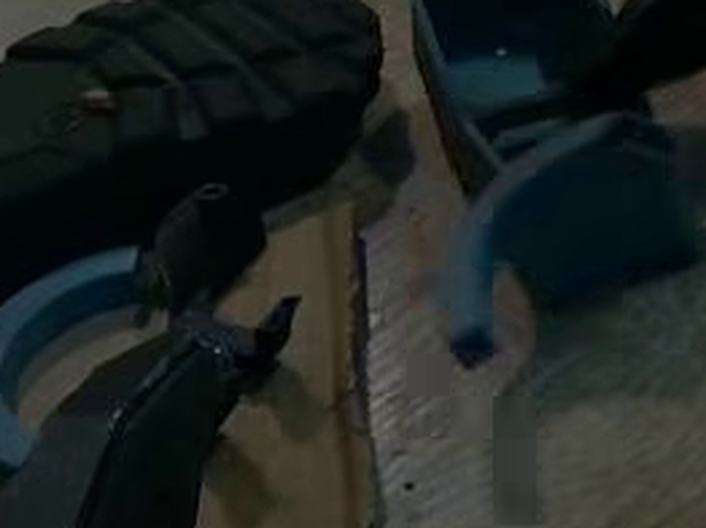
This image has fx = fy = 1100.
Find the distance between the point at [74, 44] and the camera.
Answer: 29.3 centimetres
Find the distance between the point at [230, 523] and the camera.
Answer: 20.0 centimetres
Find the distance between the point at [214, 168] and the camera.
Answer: 26.7 centimetres
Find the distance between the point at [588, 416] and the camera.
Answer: 20.8 centimetres
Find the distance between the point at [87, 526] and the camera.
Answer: 7.7 centimetres
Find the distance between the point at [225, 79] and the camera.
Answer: 27.6 centimetres
